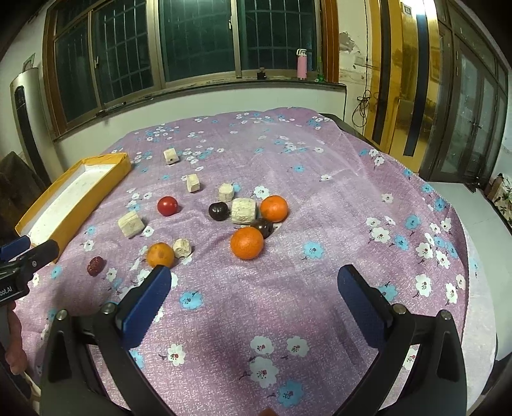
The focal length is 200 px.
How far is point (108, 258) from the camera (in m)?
0.206
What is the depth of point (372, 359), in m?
0.105
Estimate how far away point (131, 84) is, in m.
1.174
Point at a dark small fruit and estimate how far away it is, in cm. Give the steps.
Position in the image: (264, 226)
Endpoints: (256, 219), (271, 233)
Apparent size = sqrt((271 - 256)^2 + (233 - 219)^2) = 21 px
Physical size ≈ 2.3 cm
Depth = focal length * physical size / apparent size = 200 * 2.3 / 21 = 21.9 cm
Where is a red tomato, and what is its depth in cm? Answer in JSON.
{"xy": [168, 205], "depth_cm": 25.4}
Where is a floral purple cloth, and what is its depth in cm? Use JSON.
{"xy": [240, 337], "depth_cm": 13.8}
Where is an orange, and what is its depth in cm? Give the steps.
Position in the image: (246, 240)
Endpoints: (230, 243), (263, 243)
Apparent size = 263 - 230 = 33 px
Physical size ≈ 3.4 cm
Depth = focal length * physical size / apparent size = 200 * 3.4 / 33 = 20.6 cm
